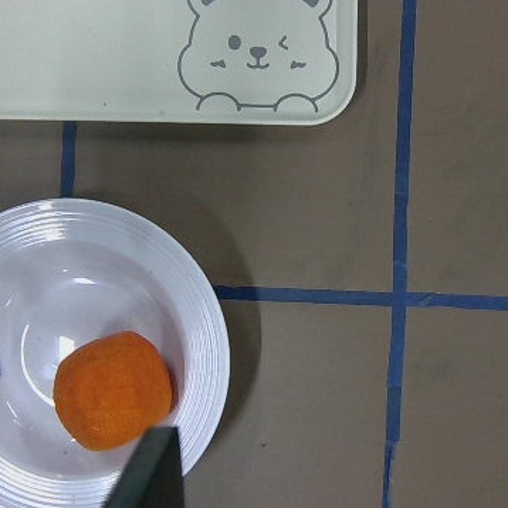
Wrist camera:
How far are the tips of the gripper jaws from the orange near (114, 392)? ~30.1 cm.
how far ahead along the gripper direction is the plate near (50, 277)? ~30.6 cm.
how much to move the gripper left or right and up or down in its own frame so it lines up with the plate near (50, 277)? Left by 21.1 cm / down by 3.1 cm.
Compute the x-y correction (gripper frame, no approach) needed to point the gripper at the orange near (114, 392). Left by 14.8 cm / down by 9.1 cm.
